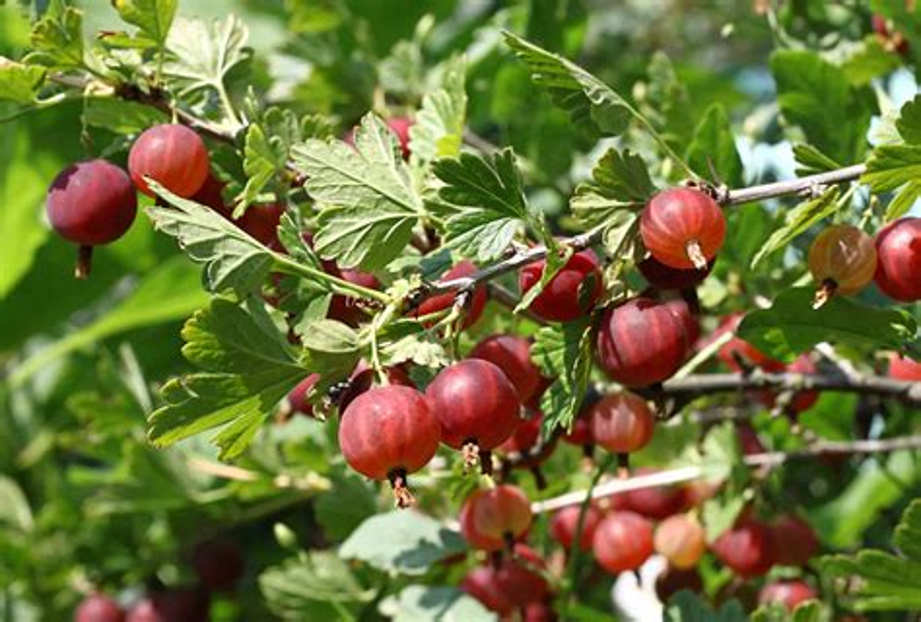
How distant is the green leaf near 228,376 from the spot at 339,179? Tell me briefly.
I'd say 42 millimeters.
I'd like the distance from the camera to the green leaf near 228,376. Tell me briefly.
Roughly 377 millimeters from the viewpoint.
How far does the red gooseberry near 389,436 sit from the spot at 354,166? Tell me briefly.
The distance is about 61 millimeters.
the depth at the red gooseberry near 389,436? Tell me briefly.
Roughly 352 millimeters.
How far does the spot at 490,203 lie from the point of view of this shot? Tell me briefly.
The spot at 490,203 sits about 380 millimeters away.
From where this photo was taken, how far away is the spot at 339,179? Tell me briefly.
About 386 millimeters.
